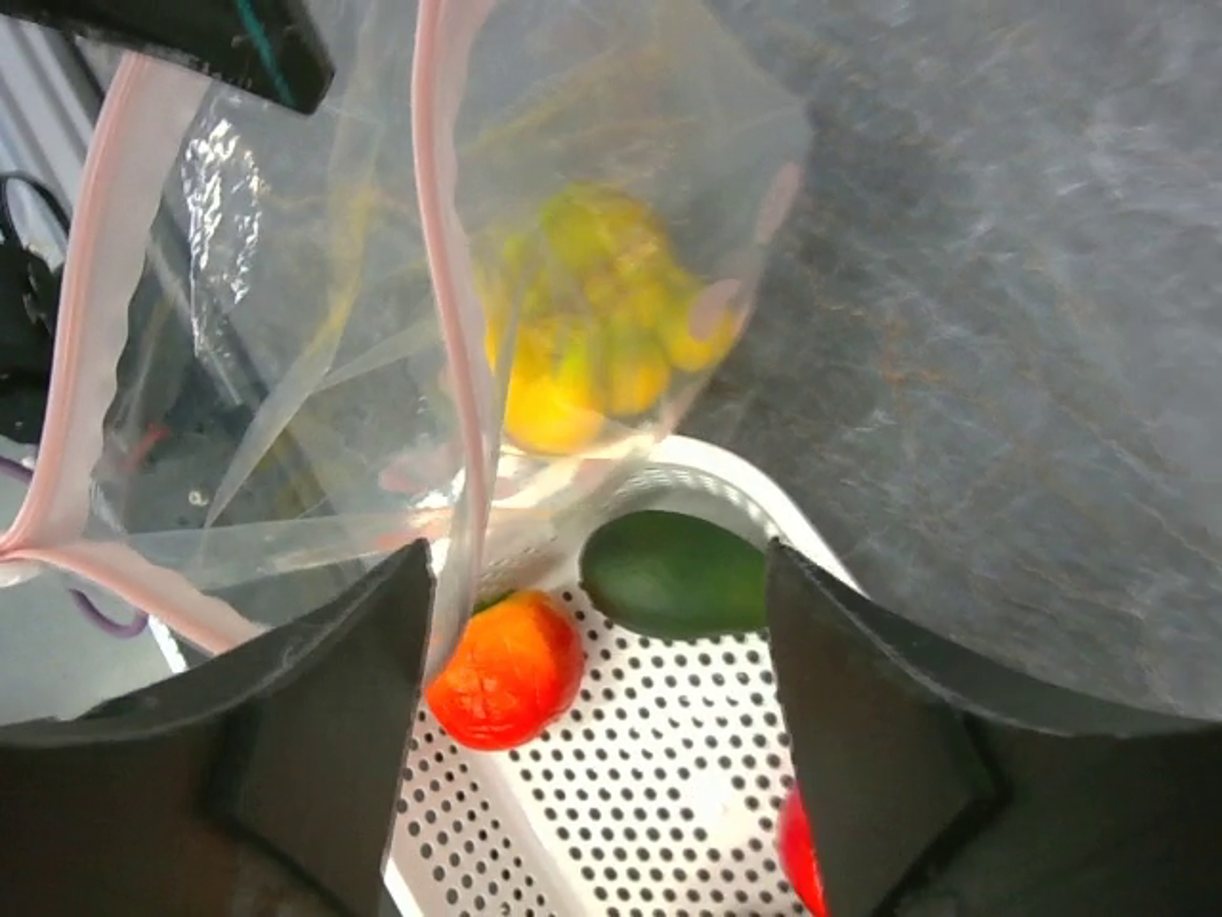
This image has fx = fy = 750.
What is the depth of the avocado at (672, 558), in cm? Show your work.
Real size: about 5.7 cm
Edge pixels: (672, 512), (672, 639)
Size in pixels = 639 - 512 = 127 px
Depth = focal length * real size / size in pixels = 750 * 5.7 / 127 = 33.7 cm
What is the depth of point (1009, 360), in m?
0.35
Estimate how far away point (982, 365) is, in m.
0.35
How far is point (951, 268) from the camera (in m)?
0.36
